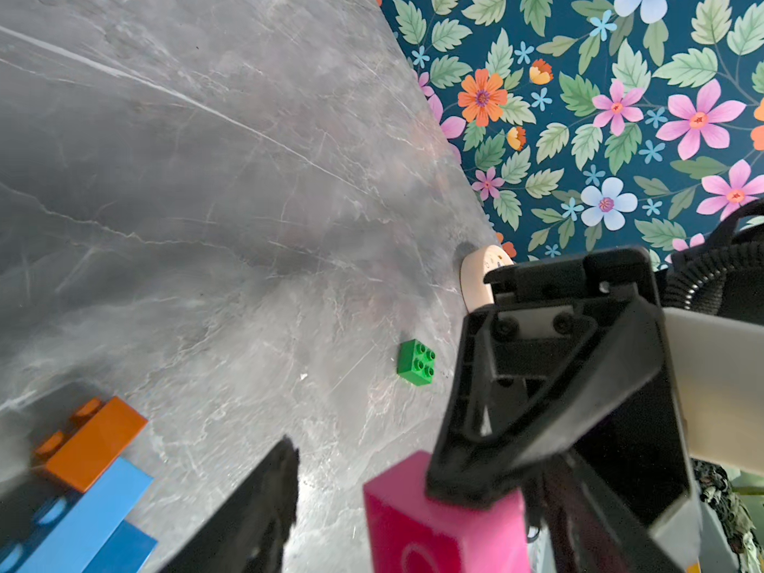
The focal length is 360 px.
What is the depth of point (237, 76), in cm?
32.5
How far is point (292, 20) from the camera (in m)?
0.41
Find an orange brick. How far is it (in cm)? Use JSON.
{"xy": [85, 454], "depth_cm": 15.6}
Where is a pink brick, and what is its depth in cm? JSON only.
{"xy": [428, 535], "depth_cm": 7.5}
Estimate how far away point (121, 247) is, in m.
0.22
